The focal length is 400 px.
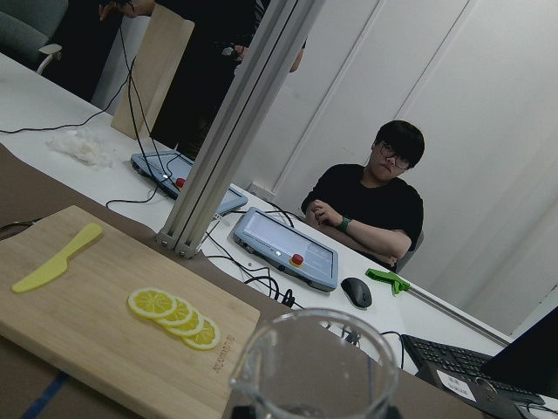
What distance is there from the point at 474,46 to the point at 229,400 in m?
2.37

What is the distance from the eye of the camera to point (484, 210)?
8.146 ft

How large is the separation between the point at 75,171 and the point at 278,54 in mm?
630

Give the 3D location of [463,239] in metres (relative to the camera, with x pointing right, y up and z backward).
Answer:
(1.160, -0.199, -2.551)

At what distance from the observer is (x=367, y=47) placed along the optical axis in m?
2.29

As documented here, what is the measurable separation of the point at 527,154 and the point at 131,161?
7.351 ft

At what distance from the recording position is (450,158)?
2.43 metres

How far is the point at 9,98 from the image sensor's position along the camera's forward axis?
3.595ft

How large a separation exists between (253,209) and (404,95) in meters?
1.57

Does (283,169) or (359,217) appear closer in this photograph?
(359,217)

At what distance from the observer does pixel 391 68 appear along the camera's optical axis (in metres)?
2.31

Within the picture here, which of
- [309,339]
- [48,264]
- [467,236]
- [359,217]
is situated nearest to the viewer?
[309,339]

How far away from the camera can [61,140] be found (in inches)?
38.88

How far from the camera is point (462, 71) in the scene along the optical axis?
2267mm

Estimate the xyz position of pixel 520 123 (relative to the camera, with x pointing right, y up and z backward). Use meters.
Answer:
(1.383, 0.486, -2.309)

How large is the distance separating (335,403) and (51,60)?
2445 millimetres

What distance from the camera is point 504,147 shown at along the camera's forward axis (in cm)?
236.2

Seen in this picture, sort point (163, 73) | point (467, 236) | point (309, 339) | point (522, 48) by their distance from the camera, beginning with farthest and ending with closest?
point (467, 236)
point (522, 48)
point (163, 73)
point (309, 339)

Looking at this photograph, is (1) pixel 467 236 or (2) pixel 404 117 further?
(1) pixel 467 236

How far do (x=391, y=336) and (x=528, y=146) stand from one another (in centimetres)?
190.5

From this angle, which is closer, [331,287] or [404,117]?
[331,287]

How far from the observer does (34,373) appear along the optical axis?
1.255 ft

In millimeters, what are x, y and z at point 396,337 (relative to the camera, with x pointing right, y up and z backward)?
(290, -322, -1005)
